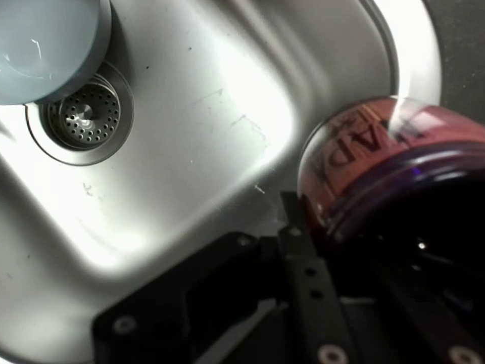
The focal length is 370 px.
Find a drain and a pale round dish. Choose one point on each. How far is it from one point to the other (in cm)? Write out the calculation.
Drain: pixel (79, 125), depth ≈ 40.3 cm
Pale round dish: pixel (13, 52), depth ≈ 39.7 cm
Difference across the image ≈ 10.3 cm
Depth difference = 40.3 - 39.7 = 0.6 cm
Straight-line distance = sqrt(difference across the image^2 + depth difference^2) = sqrt(10.3^2 + 0.6^2) = 10.3 cm
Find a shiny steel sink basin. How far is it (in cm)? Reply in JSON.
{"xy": [40, 234], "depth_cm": 39.5}
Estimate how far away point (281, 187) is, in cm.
38.7
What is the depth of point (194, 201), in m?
0.396
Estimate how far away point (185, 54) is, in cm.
39.0
